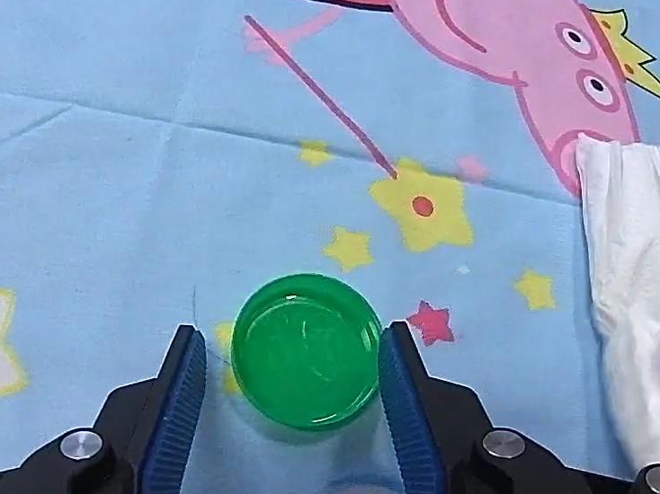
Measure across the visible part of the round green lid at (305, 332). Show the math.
Real span: about 3.8 cm
Endpoints: (300, 430), (309, 273)
Span in pixels = sqrt((309 - 300)^2 + (430 - 273)^2) = 157 px
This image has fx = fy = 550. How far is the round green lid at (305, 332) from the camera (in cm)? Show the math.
Depth = focal length * real span / span in pixels = 550 * 3.8 / 157 = 13.3 cm
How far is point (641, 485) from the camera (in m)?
0.06
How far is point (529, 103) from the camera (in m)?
0.19
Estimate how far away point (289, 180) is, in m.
0.16
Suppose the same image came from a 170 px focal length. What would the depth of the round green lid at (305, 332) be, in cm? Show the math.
Depth = focal length * real span / span in pixels = 170 * 3.8 / 157 = 4.1 cm
